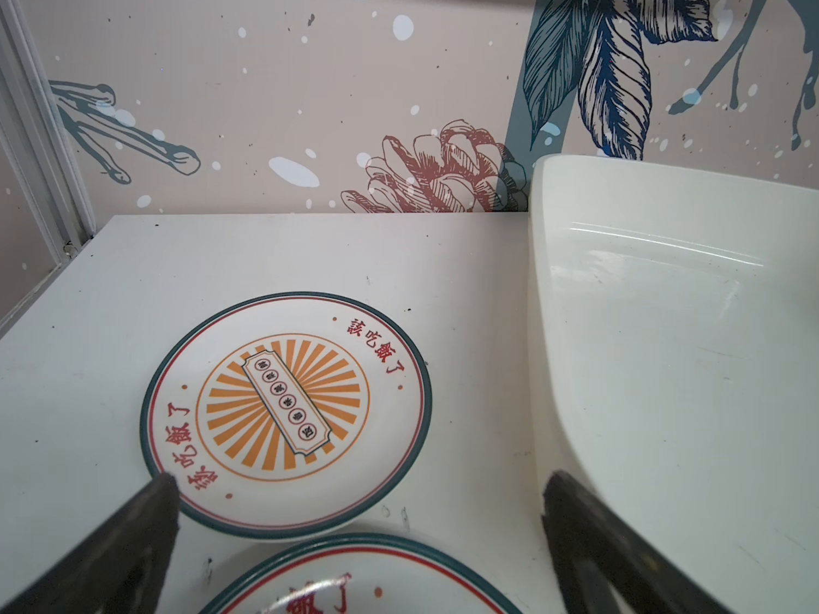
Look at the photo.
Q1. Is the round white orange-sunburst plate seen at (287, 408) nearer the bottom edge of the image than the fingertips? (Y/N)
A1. N

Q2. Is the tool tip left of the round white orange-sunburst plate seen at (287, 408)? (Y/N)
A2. N

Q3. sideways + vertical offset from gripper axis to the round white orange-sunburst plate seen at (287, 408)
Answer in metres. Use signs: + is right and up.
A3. (-0.045, -0.090)

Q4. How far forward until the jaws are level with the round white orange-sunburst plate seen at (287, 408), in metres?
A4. 0.119

